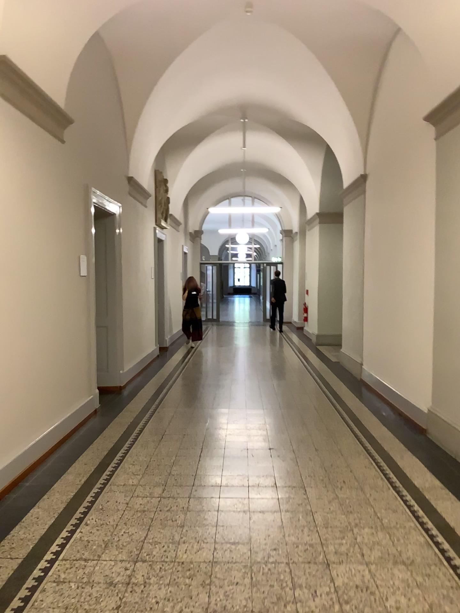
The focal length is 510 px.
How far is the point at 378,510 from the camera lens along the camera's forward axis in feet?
10.8

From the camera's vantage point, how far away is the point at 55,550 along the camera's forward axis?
2.78 m

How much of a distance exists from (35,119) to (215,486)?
3.16 meters

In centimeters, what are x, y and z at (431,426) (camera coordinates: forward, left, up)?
(477, -187, -113)

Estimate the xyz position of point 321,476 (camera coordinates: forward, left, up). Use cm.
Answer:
(384, -67, -129)

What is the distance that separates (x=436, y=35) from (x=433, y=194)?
1.40 meters

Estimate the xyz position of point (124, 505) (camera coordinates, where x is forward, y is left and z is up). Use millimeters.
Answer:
(3340, 694, -1308)

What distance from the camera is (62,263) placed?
479cm

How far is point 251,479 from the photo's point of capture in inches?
149

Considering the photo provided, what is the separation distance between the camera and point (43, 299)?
4.29 m

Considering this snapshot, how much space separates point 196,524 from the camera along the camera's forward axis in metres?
3.09

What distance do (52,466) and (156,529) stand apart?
4.36 ft

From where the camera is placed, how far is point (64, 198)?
4879mm

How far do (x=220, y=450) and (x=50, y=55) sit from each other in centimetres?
372

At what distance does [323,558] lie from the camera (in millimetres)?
2719

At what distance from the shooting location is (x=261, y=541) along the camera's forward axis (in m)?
2.89
